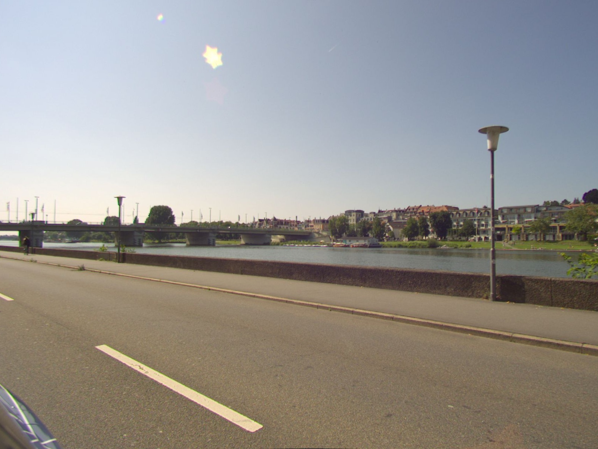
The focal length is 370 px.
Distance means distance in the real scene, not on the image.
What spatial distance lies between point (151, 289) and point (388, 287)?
7.30 metres

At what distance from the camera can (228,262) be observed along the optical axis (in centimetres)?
1561

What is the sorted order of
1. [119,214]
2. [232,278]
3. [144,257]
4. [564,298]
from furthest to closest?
[119,214], [144,257], [232,278], [564,298]

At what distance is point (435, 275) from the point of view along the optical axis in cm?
946

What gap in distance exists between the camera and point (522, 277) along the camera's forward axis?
8.11 meters

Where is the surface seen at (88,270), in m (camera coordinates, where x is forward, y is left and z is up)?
(18.76, 10.34, -2.21)

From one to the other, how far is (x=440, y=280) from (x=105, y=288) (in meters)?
10.1

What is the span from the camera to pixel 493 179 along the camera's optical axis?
850 cm

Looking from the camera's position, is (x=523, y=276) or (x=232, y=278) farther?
(x=232, y=278)

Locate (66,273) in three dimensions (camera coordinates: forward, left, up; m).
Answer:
(18.25, 11.05, -2.26)

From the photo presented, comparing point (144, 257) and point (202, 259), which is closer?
point (202, 259)

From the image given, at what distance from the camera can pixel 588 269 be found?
8.13 m

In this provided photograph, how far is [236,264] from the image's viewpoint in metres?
15.3

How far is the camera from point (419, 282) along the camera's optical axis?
977 centimetres

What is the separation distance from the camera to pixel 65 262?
26.0 metres

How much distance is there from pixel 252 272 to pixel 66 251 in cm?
2401

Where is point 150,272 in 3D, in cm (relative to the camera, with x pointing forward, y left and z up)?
(1752, 685, -215)

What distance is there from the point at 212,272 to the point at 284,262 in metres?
4.42

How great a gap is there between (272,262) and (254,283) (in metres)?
1.41

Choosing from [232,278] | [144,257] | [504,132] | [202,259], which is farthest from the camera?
[144,257]

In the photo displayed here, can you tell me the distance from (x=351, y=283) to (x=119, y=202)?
1757 centimetres

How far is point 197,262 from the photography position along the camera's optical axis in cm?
1720

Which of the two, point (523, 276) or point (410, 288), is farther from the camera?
point (410, 288)
